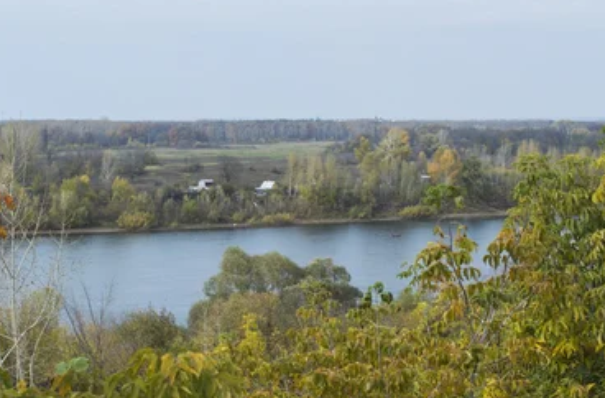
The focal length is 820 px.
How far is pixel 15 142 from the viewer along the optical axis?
46.2ft

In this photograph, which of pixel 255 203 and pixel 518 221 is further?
pixel 255 203

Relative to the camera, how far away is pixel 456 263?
451 centimetres

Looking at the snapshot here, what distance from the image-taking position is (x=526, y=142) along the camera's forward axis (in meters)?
50.6

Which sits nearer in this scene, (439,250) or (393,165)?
(439,250)

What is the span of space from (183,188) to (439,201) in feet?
144

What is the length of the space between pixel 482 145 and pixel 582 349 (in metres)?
51.6

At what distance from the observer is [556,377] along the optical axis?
5.81 m

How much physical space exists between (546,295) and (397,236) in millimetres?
32531

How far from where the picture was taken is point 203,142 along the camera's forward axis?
71733 millimetres

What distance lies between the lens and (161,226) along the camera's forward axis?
43064 millimetres

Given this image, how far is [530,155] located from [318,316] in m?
2.61

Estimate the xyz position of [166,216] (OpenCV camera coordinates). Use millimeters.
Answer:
(-7212, 917, 43336)

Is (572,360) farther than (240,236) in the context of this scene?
No

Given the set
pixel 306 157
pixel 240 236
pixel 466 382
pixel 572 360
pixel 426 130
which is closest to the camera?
pixel 466 382

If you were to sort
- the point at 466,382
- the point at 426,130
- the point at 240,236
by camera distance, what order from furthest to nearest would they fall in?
the point at 426,130
the point at 240,236
the point at 466,382

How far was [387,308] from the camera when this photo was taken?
4.82m

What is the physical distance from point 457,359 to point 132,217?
3663 centimetres

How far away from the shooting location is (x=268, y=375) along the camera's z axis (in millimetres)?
4701

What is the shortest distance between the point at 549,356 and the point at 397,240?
3406 centimetres

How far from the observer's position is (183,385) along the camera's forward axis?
203cm

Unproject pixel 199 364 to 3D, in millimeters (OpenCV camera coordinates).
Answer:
(-263, 423, 2087)

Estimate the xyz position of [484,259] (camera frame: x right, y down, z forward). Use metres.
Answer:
(1.04, 0.34, 4.77)
